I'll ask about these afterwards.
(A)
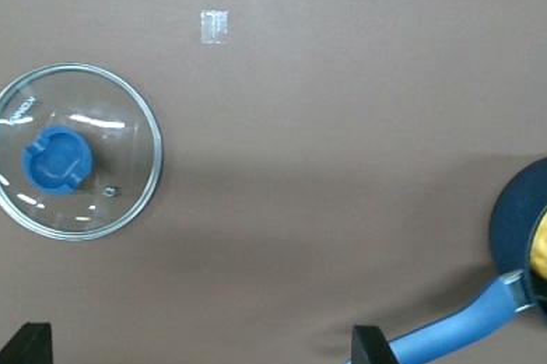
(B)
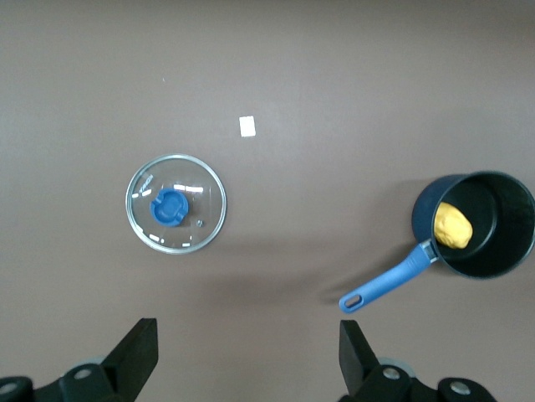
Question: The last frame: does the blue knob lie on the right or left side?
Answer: left

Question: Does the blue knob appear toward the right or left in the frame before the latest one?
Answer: left

